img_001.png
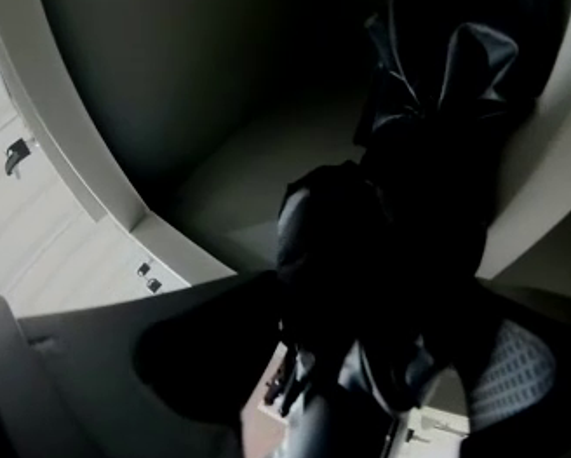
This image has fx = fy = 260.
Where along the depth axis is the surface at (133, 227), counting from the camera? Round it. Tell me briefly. It's 21 centimeters away.
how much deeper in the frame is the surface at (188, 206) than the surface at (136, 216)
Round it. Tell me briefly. About 4 centimeters.
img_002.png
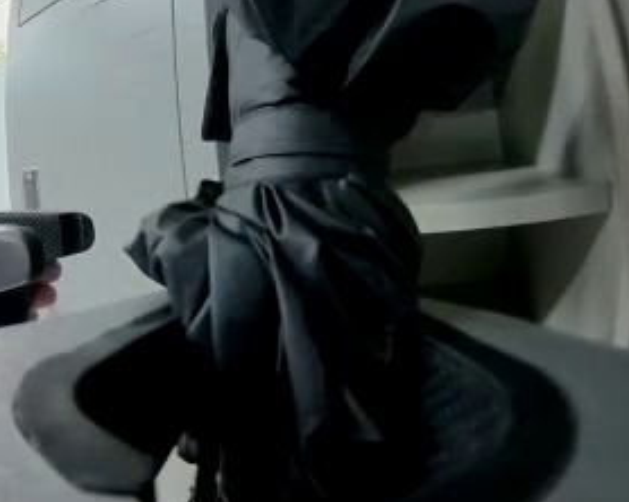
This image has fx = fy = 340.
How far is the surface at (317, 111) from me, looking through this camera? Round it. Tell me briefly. The depth is 9 centimeters.
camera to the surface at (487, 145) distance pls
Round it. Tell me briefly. Looks like 52 centimeters.
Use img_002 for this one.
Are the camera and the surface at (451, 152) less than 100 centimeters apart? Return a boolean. True
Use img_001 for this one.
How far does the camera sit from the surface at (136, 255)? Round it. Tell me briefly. Roughly 50 centimeters.
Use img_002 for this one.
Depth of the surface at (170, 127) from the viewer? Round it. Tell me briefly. The depth is 22 centimeters.
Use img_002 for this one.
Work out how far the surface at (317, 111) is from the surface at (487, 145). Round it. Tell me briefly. Straight line: 53 centimeters.
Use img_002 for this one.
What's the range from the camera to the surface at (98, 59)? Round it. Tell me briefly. Estimated at 23 centimeters.
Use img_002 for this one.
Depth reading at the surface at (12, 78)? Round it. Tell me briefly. Approximately 28 centimeters.
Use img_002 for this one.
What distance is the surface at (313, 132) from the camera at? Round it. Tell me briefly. Close to 9 centimeters.
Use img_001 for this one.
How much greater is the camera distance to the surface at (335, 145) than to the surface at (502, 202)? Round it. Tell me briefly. It's 21 centimeters deeper.
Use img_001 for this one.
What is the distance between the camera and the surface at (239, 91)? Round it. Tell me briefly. The surface at (239, 91) sits about 25 centimeters away.
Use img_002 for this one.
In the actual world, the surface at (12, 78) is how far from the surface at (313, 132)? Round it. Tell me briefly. 43 centimeters
